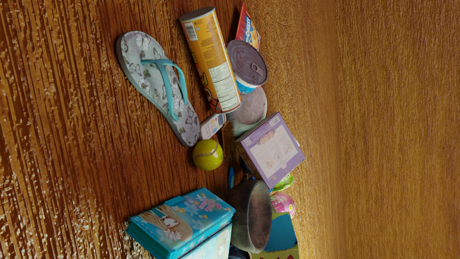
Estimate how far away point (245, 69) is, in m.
0.787
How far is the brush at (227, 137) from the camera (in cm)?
80.4
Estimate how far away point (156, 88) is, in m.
0.574
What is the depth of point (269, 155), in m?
0.820
